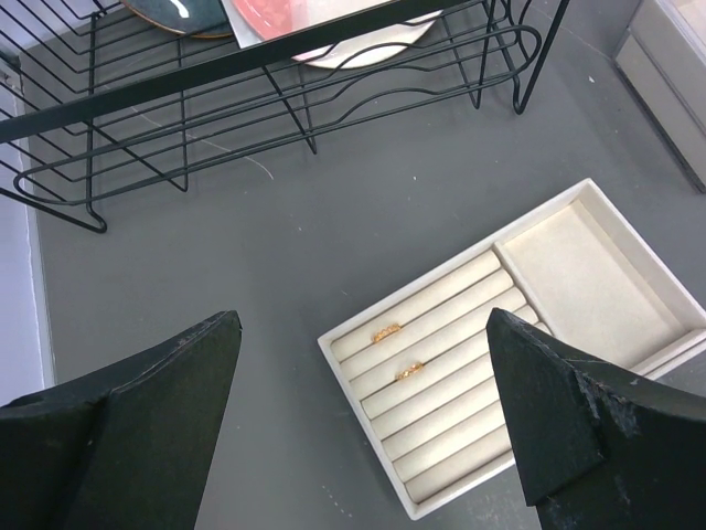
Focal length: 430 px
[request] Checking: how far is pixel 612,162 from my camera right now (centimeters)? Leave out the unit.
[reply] 33.5
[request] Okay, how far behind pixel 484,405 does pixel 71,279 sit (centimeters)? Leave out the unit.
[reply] 10.0
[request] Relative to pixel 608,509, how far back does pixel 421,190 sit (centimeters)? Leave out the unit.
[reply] 27.9
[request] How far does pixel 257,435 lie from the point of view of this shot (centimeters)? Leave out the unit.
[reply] 32.5
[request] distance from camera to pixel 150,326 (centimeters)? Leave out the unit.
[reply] 36.4
